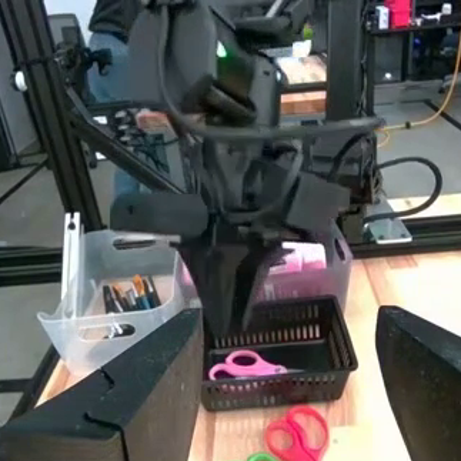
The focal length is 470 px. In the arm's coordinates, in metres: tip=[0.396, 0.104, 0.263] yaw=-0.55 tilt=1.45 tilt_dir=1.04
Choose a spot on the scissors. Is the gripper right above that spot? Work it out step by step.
Scissors: at (301, 456)
Spot straight below the gripper: below the picture
Gap right in the picture ≈ -0.011 m
Gap up in the picture ≈ 0.175 m
Picture right, in the arm's axes = (cos(yaw), sin(yaw)) = (cos(-0.55), sin(-0.55)) = (0.853, -0.523)
Picture up, in the arm's axes = (-sin(yaw), cos(yaw)) = (0.523, 0.853)
Move = gap right · picture right + gap up · picture up = -0.011 · (0.853, -0.523) + 0.175 · (0.523, 0.853) = (0.082, 0.155) m
Target = tip + move = (0.396, 0.104) + (0.082, 0.155) = (0.478, 0.259) m
Distance to move = √(0.082² + 0.155²) = 0.175 m
Lined up (within 0.02 m)? 0.175 ≥ 0.02, so no
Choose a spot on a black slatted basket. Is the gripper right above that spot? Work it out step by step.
Black slatted basket: at (297, 336)
Spot straight below the gripper: below the picture
Gap right in the picture ≈ -0.003 m
Gap up in the picture ≈ 0.321 m
Picture right, in the arm's axes = (cos(yaw), sin(yaw)) = (cos(-0.55), sin(-0.55)) = (0.853, -0.523)
Picture up, in the arm's axes = (-sin(yaw), cos(yaw)) = (0.523, 0.853)
Move = gap right · picture right + gap up · picture up = -0.003 · (0.853, -0.523) + 0.321 · (0.523, 0.853) = (0.165, 0.275) m
Target = tip + move = (0.396, 0.104) + (0.165, 0.275) = (0.561, 0.379) m
Distance to move = √(0.165² + 0.275²) = 0.321 m
Lined up (within 0.02 m)? 0.321 ≥ 0.02, so no
